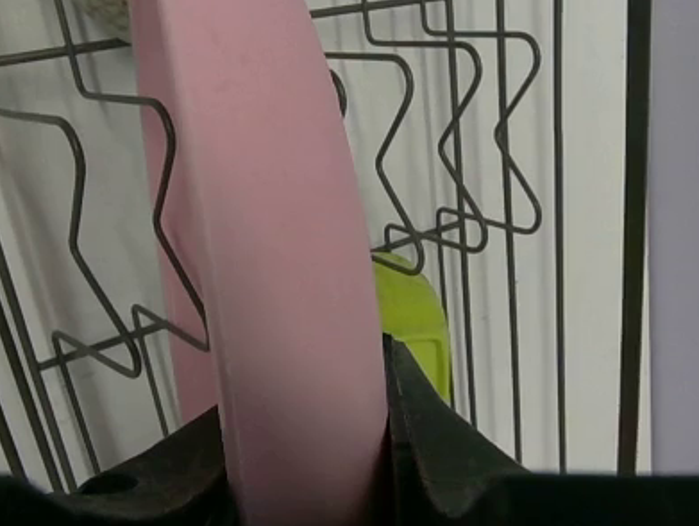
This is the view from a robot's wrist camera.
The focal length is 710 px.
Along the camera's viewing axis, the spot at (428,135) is 35.6 centimeters out.
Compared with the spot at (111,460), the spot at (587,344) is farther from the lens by 15.0 centimeters.
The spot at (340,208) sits 8.8 centimeters from the camera.
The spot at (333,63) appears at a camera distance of 32.0 centimeters.
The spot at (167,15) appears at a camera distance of 8.0 centimeters.
